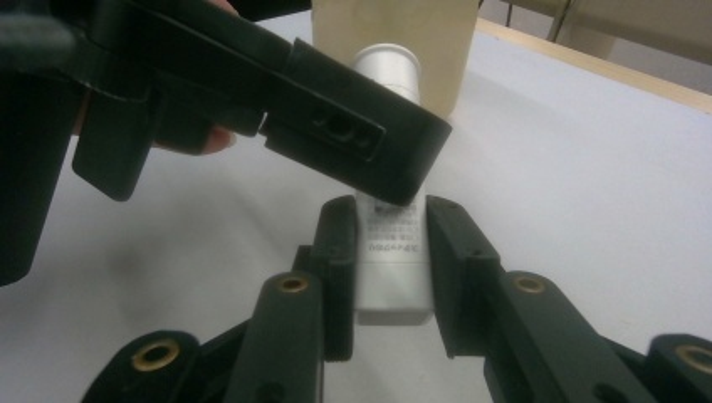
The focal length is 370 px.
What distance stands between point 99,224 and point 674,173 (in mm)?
345

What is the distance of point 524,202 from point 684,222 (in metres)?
0.09

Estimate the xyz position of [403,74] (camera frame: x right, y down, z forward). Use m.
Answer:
(0.013, -0.035, 0.100)

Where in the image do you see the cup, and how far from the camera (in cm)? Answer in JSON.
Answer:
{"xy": [387, 32], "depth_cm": 19.0}

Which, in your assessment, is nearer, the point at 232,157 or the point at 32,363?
the point at 32,363

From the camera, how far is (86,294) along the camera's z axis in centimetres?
16.6

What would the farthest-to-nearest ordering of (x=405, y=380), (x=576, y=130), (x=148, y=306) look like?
1. (x=576, y=130)
2. (x=148, y=306)
3. (x=405, y=380)

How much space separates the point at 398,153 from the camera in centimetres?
7.0

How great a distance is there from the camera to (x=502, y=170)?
23.3 centimetres

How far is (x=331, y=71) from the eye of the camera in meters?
0.07

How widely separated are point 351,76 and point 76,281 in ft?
0.58

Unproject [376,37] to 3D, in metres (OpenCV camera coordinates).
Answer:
(0.011, -0.087, 0.194)

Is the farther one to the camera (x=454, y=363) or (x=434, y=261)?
(x=454, y=363)

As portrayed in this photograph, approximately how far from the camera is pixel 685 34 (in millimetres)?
1243

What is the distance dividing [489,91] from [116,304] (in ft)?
0.98

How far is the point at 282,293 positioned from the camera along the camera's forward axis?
6.3 centimetres

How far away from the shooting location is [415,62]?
10.8 centimetres

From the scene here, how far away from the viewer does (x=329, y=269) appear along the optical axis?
2.64 inches
